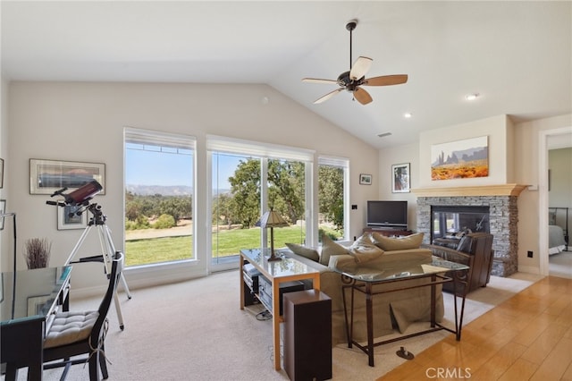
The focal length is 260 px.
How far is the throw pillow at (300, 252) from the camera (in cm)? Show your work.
Opposite edges: (285, 244), (319, 256)
Real size ≈ 38.6 cm
Size in pixels = sqrt((319 - 285)^2 + (256 - 244)^2) = 36 px
Depth = focal length * real size / size in pixels = 260 * 38.6 / 36 = 278.8 cm
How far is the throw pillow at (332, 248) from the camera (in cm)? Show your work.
Opposite edges: (325, 234), (325, 265)
Real size ≈ 29.3 cm
Size in pixels = 265 - 234 = 31 px
Depth = focal length * real size / size in pixels = 260 * 29.3 / 31 = 245.7 cm
